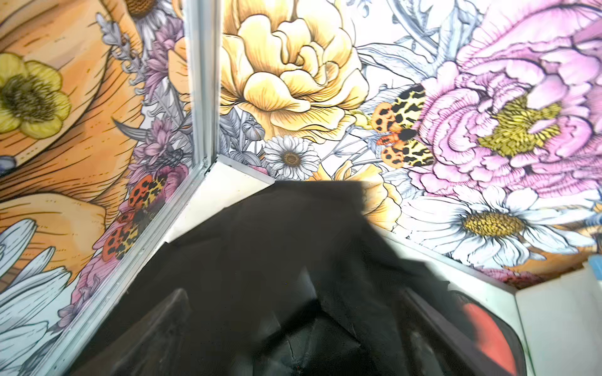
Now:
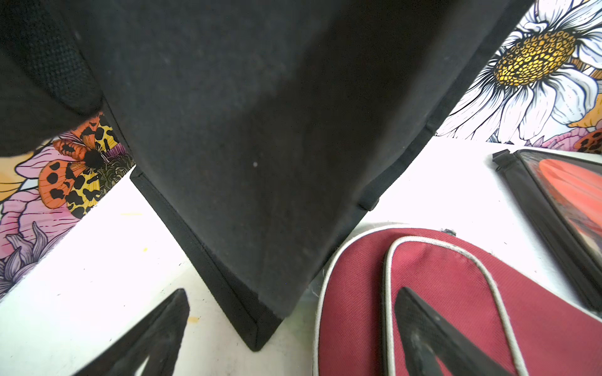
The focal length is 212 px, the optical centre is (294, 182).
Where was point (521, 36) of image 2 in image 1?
[489, 209]
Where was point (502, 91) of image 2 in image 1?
[465, 232]
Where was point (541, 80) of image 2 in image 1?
[493, 237]
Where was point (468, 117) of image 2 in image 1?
[435, 237]
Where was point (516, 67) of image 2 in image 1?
[479, 224]
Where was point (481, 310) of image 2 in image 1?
out of view
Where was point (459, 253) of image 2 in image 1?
out of view
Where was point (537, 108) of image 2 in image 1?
[485, 250]
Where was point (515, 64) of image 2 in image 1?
[479, 222]
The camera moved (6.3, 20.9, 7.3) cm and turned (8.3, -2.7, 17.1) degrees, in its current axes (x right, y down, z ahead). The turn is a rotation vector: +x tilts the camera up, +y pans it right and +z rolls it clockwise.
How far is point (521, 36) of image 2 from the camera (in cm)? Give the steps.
In image 1: (489, 209)
Lens distortion: small, but non-square pixels can throw off triangulation
Depth ≈ 33.5 cm
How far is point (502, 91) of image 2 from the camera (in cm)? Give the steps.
In image 1: (465, 232)
Lens distortion: small, but non-square pixels can throw off triangulation
Depth ≈ 38.6 cm
